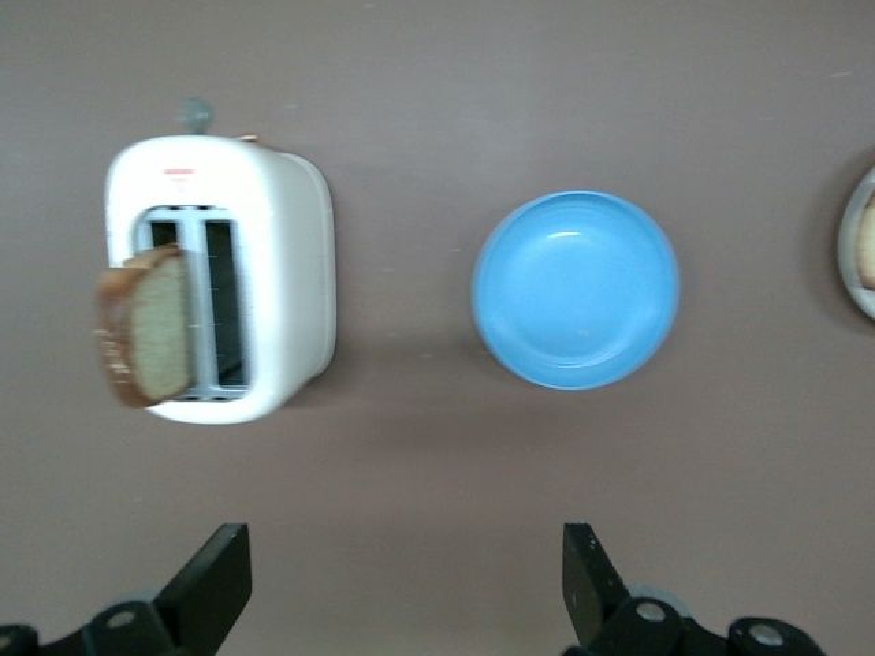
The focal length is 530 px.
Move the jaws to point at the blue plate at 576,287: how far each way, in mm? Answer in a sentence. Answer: Move the gripper 146 mm right and 76 mm up.
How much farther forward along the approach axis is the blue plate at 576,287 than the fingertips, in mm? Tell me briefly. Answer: Looks like 383 mm.
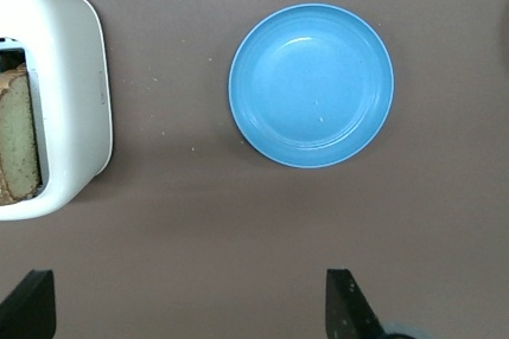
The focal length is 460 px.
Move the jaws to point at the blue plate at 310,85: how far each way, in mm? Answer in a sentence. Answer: Move the gripper 119 mm right and 51 mm up.
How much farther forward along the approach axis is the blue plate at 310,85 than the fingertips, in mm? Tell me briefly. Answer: Looks like 406 mm.
